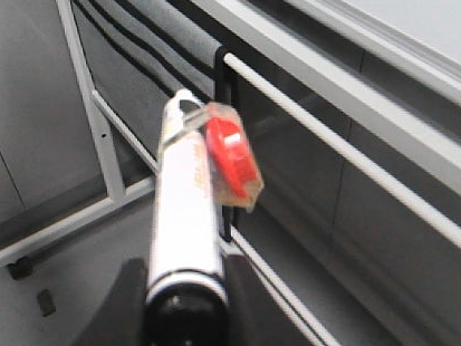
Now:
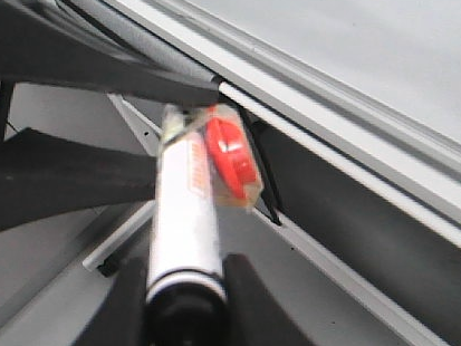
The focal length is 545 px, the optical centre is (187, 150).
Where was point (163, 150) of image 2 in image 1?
moved
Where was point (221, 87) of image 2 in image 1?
[226, 58]
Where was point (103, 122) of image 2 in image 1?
[62, 111]
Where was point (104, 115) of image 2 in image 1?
[66, 104]
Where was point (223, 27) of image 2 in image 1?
out of view
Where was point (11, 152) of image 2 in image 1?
moved
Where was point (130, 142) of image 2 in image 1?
[82, 141]
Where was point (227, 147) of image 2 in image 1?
moved
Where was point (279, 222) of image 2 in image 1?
[229, 237]
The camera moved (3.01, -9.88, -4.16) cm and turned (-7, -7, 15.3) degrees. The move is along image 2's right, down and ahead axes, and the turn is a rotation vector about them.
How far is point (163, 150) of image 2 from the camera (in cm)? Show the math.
Match in image 1: it moved, so can't triangulate
Estimated depth: about 15.3 cm
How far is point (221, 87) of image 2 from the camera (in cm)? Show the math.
Match in image 1: (226, 58)
Lens distortion: small
Corrected for the turn = (226, 58) rotated by (7, 7, -15.3) degrees = (259, -30)
Parallax in y = -30 - 87 = -117 px
Pixels from centre = -30 - 150 = -180 px
Depth = (focal length * move down - pixels from centre * move ahead) / parallax = (545 * (-9.88) - (-180) * (-4.16)) / (-117) = (-5384.6 - 748.8) / (-117) = -6133.4 / (-117) = 52.4 cm
